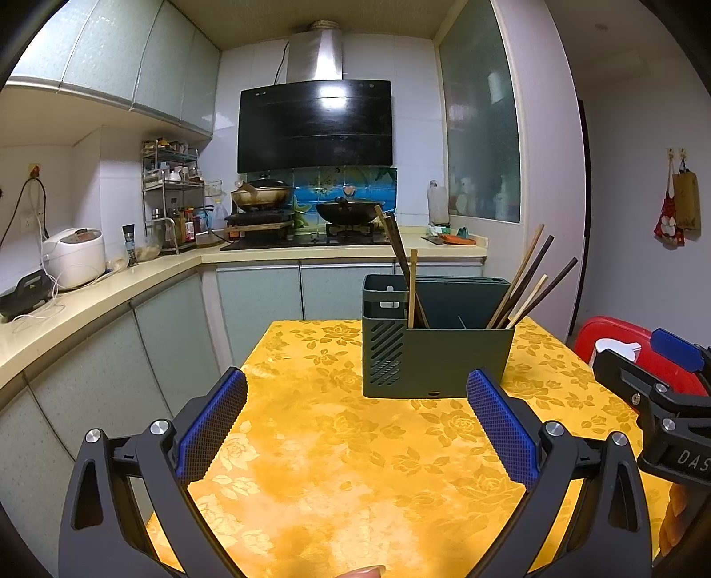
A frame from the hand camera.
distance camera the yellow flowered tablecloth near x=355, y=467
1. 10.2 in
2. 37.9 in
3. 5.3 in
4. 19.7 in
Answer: 1. 10.2 in
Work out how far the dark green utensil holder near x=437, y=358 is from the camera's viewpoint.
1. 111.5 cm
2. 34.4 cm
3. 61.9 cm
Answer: 2. 34.4 cm
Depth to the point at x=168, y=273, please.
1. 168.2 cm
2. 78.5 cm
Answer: 2. 78.5 cm
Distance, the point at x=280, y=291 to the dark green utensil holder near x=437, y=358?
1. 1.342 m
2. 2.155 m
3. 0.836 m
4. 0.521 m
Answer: 3. 0.836 m
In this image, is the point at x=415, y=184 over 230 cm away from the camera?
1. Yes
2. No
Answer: 2. No
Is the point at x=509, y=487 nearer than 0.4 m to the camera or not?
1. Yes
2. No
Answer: 1. Yes
